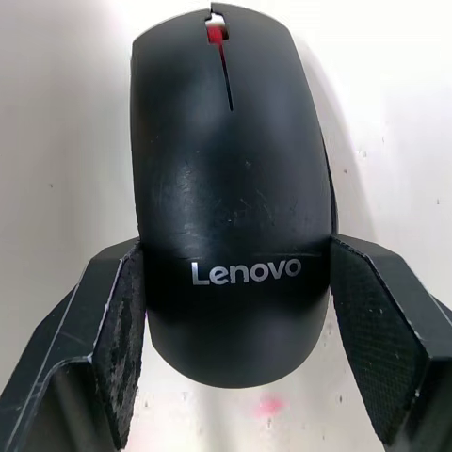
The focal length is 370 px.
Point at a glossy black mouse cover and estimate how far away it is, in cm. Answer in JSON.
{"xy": [234, 193], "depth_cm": 8.8}
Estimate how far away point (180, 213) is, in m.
0.09
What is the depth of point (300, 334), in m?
0.09
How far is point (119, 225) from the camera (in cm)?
12.9
